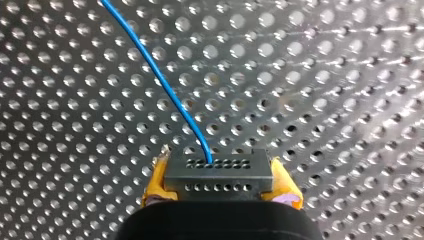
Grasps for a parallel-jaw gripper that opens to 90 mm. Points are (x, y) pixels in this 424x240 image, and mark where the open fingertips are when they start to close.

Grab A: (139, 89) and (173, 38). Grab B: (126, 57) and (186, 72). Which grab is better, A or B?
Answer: A

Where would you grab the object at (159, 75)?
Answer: [[143, 74], [166, 42]]

